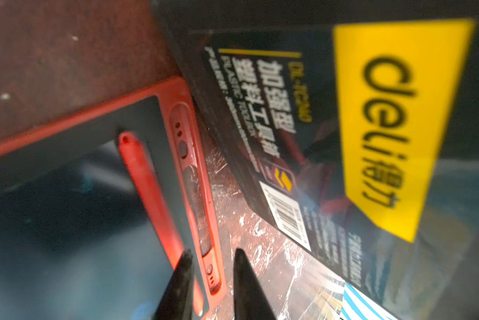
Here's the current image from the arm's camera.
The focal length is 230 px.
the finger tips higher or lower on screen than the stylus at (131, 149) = lower
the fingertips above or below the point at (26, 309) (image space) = above
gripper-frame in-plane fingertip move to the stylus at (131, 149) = 31 mm to the left / 41 mm up
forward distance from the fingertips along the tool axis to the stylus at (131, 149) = 12 mm
